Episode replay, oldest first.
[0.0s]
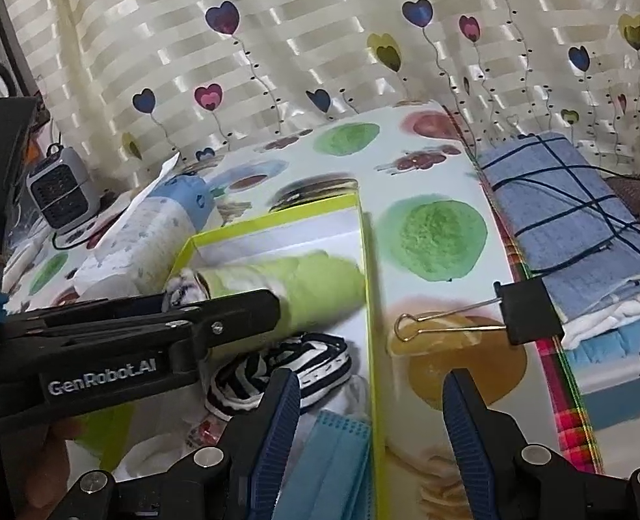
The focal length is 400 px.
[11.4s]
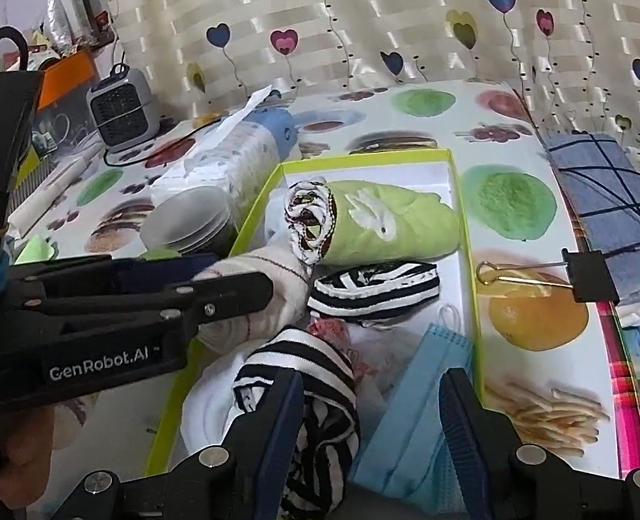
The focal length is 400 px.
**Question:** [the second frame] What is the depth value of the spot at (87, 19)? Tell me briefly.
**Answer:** It's roughly 72 centimeters from the lens.

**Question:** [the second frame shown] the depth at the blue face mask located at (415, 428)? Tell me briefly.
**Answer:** Somewhere near 15 centimeters.

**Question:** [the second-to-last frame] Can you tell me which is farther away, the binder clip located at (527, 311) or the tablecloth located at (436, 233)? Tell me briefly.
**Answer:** Farther: the tablecloth

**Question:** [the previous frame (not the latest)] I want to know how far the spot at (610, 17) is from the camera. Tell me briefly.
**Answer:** Depth: 47 centimeters.

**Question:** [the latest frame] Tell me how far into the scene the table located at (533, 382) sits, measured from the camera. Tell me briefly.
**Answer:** Its depth is about 18 centimeters.

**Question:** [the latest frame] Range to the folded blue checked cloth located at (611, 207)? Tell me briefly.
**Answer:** It's about 50 centimeters away.

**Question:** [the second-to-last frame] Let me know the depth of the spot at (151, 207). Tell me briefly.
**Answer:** I'd say 32 centimeters.

